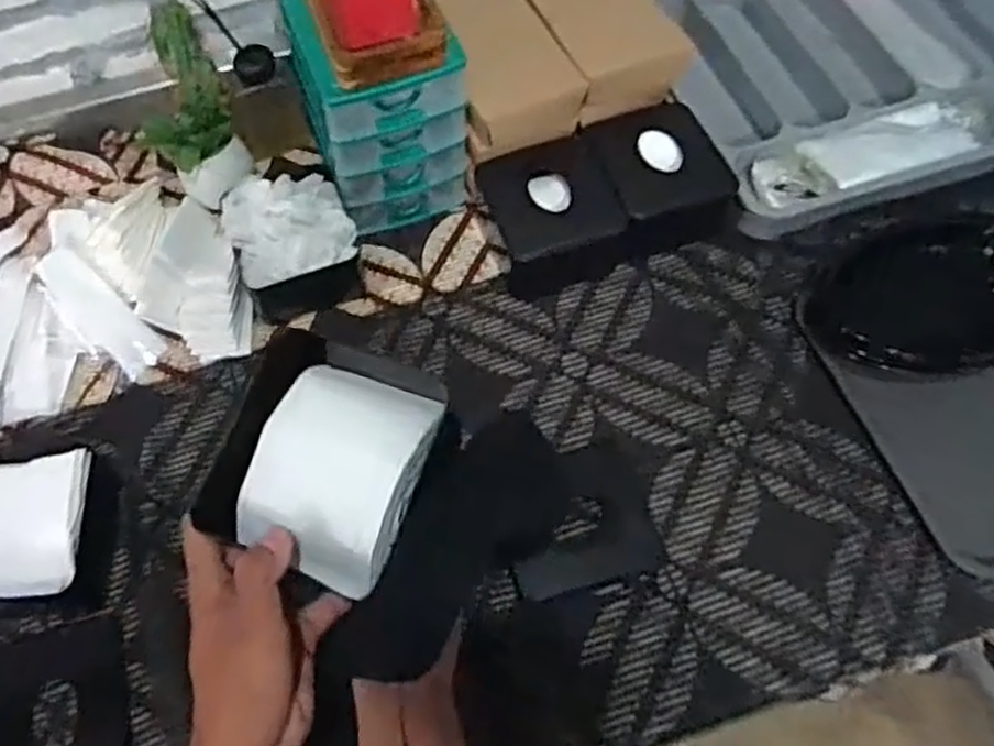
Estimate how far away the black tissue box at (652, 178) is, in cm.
83.7
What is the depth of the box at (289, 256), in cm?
82.0
